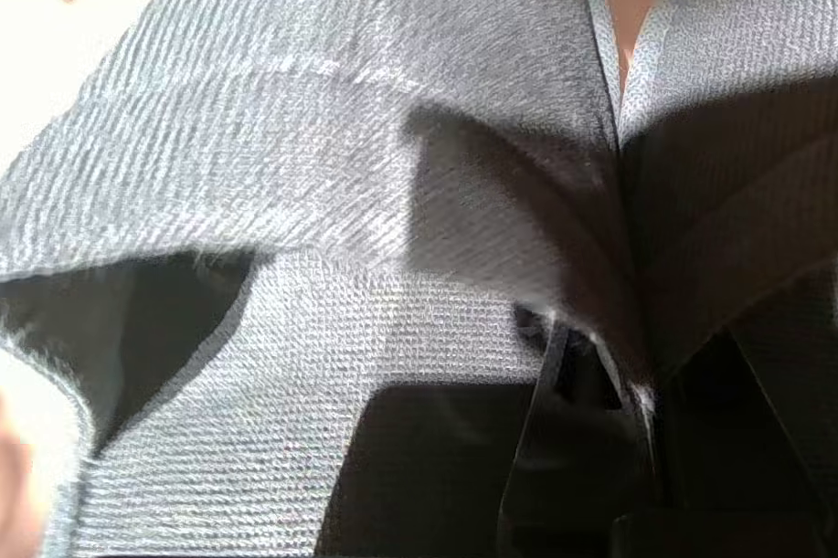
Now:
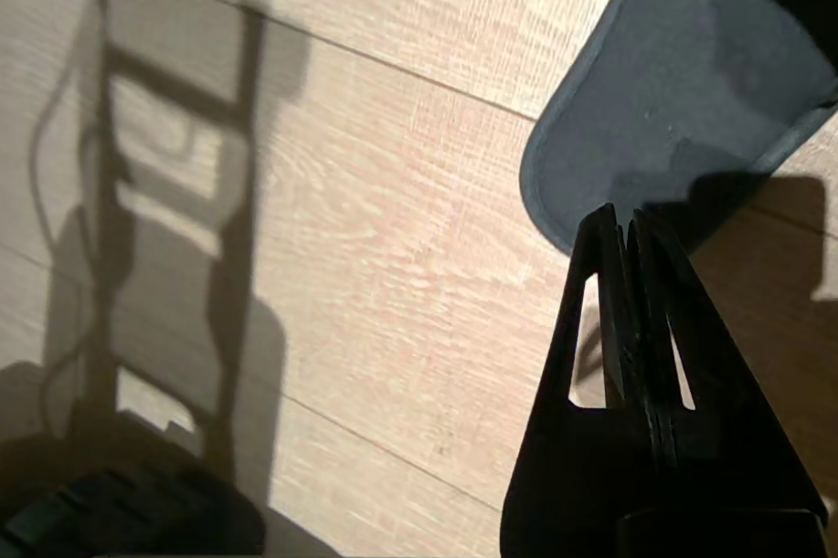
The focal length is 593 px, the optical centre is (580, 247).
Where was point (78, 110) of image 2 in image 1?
out of view
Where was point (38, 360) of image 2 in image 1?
out of view
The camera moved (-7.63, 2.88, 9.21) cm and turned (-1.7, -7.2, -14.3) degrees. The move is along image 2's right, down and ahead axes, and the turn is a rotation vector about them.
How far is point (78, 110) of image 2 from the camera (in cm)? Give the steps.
In image 1: out of view, so can't triangulate
Depth ≈ 32.0 cm
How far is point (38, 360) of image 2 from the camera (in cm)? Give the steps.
In image 1: out of view, so can't triangulate
Depth ≈ 38.9 cm
